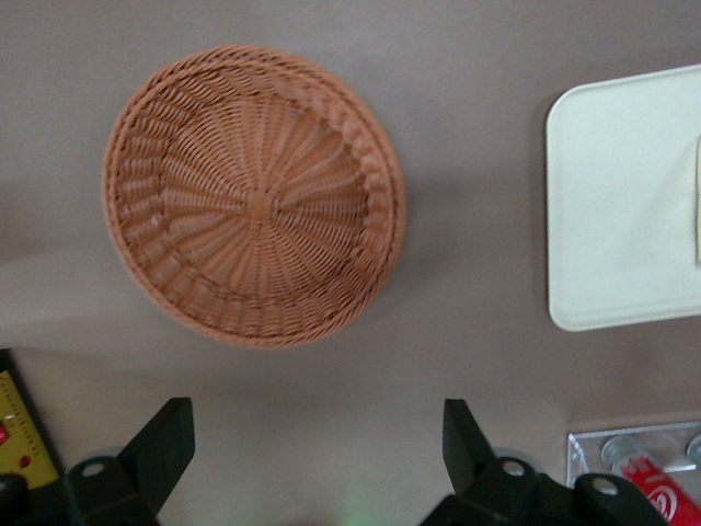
How far forward until the jaws are level with the reddish-brown wicker basket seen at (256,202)?
Answer: approx. 0.300 m
Is the reddish-brown wicker basket located on the left relative to the gripper in this image? (yes/no)
Answer: yes
Relative to the claw's center line in the wrist camera, how far up or down is the reddish-brown wicker basket?
Answer: up 0.074 m
